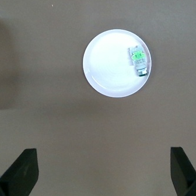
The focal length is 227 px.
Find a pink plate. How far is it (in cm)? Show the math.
Location: (109, 66)
Opposite edges: (83, 63), (151, 63)
Apparent span = 151 - 83 = 68 px
Physical span ~ 18.4 cm
Depth = focal length * physical span / apparent span = 227 * 18.4 / 68 = 61.4 cm
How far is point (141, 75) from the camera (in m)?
0.604
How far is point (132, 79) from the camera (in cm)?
62.3
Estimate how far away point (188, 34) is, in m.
0.613
